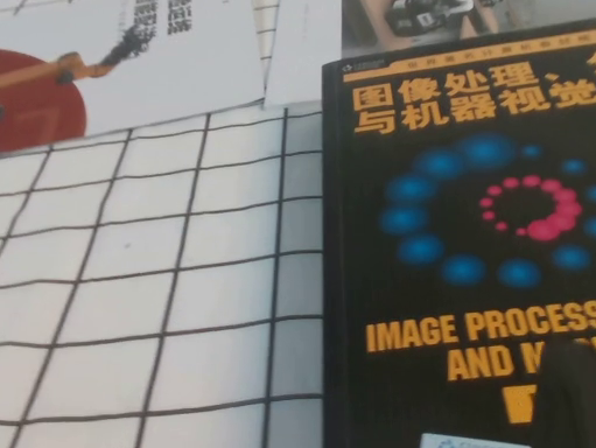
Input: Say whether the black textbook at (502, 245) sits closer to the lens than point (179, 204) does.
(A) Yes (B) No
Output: A
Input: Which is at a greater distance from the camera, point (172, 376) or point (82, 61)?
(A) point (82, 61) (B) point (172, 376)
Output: A
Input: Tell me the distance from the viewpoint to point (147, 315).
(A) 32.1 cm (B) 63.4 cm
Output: A
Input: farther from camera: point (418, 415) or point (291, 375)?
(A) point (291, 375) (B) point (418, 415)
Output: A
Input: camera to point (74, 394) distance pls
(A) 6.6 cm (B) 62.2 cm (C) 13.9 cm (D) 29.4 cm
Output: D
